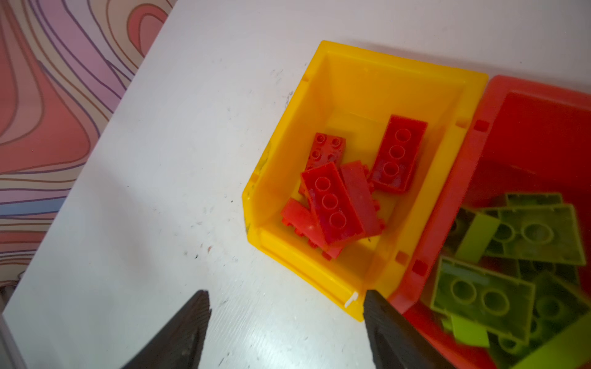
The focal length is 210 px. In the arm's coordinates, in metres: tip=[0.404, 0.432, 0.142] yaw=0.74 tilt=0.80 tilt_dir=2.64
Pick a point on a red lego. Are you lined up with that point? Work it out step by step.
Red lego: pixel (392, 171)
Going straight down, the gripper lands at: (316, 275)
Gap right in the picture ≈ 0.072 m
Gap up in the picture ≈ 0.085 m
Picture right, in the arm's axes = (cos(yaw), sin(yaw)) = (cos(0.74), sin(0.74)) = (0.738, 0.674)
Picture up, in the arm's axes = (-sin(yaw), cos(yaw)) = (-0.674, 0.738)
Move = gap right × picture right + gap up × picture up = 0.072 × (0.738, 0.674) + 0.085 × (-0.674, 0.738) = (-0.004, 0.111) m
Target = tip + move = (0.404, 0.432) + (-0.004, 0.111) = (0.400, 0.543) m
Distance to move = √((-0.004)² + 0.111²) = 0.111 m
Lined up (within 0.02 m)? 0.111 ≥ 0.02, so no
